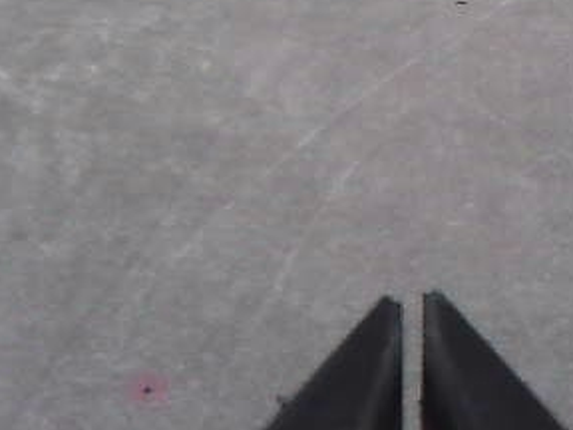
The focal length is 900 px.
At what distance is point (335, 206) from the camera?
316mm

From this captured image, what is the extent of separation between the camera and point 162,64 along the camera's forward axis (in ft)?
1.286

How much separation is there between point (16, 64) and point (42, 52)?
13 mm

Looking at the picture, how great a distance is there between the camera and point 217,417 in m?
0.253

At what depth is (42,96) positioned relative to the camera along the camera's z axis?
37.6 centimetres

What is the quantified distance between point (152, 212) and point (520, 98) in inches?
6.17

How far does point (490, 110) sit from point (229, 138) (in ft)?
0.347

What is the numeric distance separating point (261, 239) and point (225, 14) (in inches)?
6.30

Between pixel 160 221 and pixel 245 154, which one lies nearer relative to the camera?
pixel 160 221

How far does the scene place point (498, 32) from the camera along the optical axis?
407 mm

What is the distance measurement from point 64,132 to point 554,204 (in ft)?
0.608

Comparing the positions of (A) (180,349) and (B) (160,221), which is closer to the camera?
(A) (180,349)

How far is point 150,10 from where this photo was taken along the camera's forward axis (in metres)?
0.429

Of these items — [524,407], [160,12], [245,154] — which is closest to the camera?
[524,407]

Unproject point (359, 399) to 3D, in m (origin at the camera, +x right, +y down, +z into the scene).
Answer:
(0.008, 0.019, 0.096)

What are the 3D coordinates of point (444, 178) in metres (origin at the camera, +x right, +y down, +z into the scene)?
(0.057, -0.013, 0.326)

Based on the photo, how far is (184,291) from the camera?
0.950ft

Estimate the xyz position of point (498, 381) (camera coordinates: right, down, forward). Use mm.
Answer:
(23, 18, 98)

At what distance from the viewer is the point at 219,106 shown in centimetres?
36.6

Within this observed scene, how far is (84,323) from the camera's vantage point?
28.1cm

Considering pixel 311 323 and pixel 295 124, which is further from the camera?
pixel 295 124

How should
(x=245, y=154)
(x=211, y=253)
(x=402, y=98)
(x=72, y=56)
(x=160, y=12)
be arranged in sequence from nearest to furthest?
(x=211, y=253) → (x=245, y=154) → (x=402, y=98) → (x=72, y=56) → (x=160, y=12)

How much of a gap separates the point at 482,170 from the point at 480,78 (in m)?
0.064
